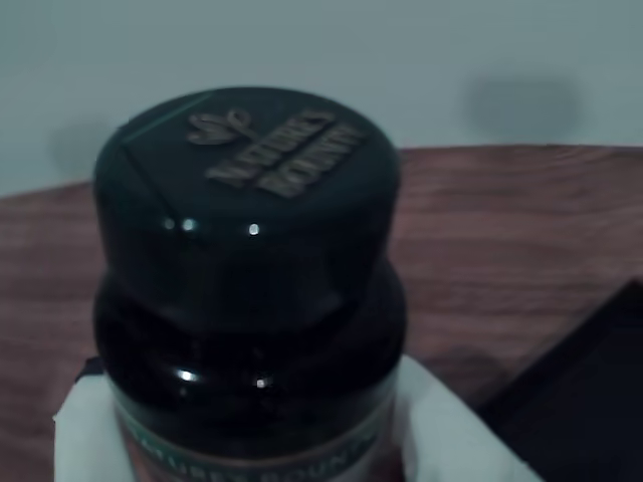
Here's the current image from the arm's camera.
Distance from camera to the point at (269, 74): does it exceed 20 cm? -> yep
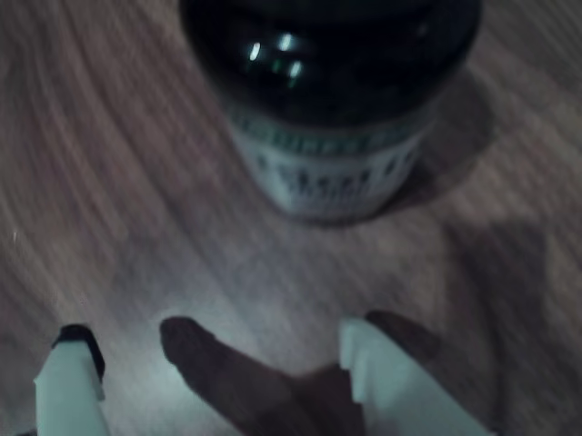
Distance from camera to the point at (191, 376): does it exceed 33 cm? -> nope
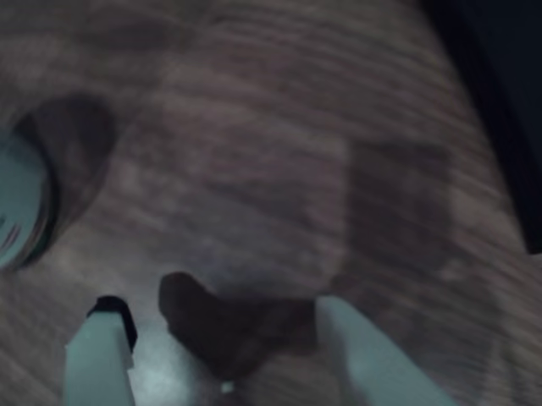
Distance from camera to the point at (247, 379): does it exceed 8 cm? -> yep
